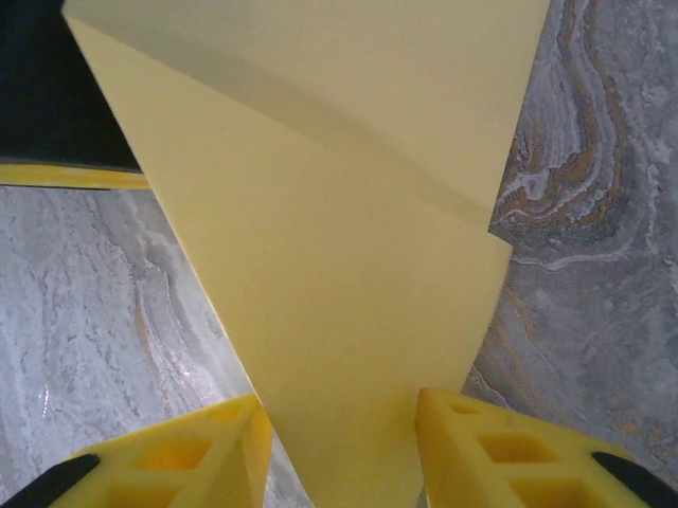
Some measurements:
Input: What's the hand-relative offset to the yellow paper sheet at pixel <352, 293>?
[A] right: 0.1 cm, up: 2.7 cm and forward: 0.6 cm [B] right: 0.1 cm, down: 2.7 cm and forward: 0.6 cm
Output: [A] right: 0.1 cm, up: 2.7 cm and forward: 0.6 cm
